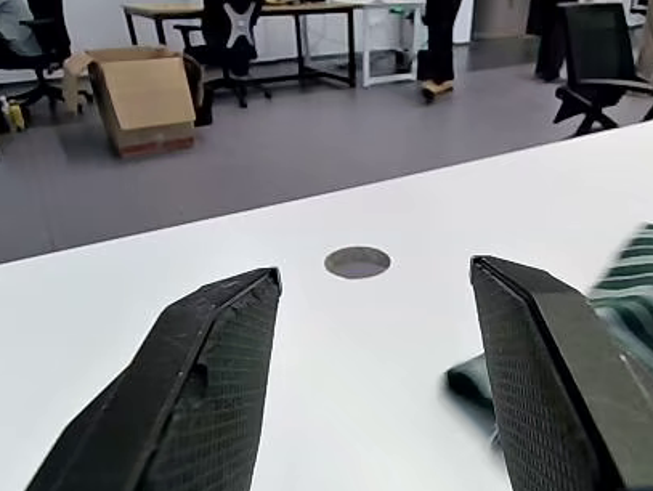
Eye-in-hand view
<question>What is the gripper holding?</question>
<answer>The gripper is open and holds nothing between its jaws.</answer>
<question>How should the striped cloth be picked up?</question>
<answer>Pinch a fold and lift gently.</answer>
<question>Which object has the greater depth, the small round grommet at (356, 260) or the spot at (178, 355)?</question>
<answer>the small round grommet at (356, 260)</answer>
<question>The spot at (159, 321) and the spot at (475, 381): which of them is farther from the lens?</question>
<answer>the spot at (475, 381)</answer>
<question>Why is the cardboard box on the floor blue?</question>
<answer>It's brown, not blue.</answer>
